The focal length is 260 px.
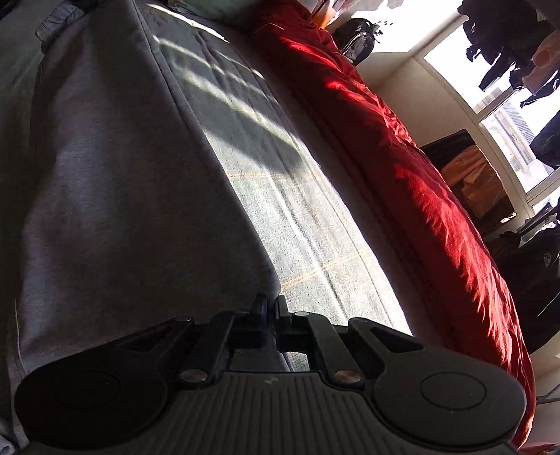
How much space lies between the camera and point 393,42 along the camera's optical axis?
1426mm

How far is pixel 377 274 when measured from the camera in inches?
16.00

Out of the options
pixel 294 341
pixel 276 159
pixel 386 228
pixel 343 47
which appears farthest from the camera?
pixel 343 47

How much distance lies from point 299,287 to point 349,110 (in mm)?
470

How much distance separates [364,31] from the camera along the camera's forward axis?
1143 mm

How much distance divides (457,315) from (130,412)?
577mm

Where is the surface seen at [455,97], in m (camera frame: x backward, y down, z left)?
(-1.482, -1.172, -1.499)

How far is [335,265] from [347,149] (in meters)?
0.32

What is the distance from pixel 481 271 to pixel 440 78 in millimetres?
1991

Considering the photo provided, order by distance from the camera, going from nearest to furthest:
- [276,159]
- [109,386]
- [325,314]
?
[109,386], [325,314], [276,159]

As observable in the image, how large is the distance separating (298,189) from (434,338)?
0.40 meters

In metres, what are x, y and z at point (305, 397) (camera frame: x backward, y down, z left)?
(-0.050, 0.035, -0.008)

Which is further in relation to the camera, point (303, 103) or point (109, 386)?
point (303, 103)

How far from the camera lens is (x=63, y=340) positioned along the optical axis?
0.396 ft

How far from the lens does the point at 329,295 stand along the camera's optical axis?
0.32m

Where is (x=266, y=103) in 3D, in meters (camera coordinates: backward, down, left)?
(-0.500, -0.294, 0.010)

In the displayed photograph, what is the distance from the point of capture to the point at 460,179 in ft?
3.81

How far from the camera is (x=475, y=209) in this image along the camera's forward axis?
43.80 inches

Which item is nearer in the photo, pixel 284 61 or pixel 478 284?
pixel 478 284

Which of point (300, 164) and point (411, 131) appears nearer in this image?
point (300, 164)

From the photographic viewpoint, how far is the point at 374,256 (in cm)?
43.0

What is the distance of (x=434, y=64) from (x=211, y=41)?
2097 millimetres

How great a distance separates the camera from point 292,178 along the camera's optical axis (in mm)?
403
